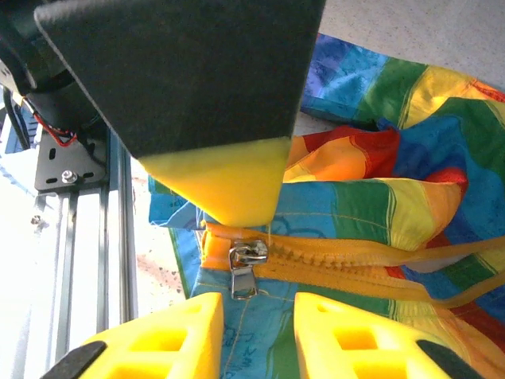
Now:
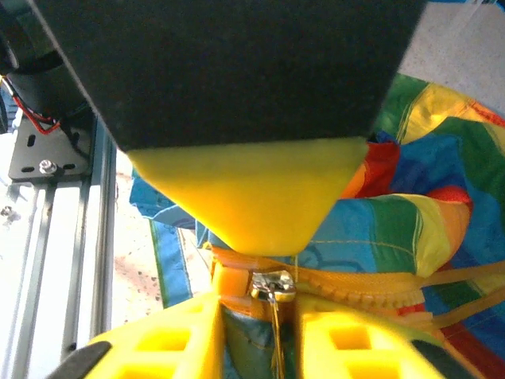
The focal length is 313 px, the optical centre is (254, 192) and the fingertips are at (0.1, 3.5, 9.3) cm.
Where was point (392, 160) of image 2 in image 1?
[392, 146]
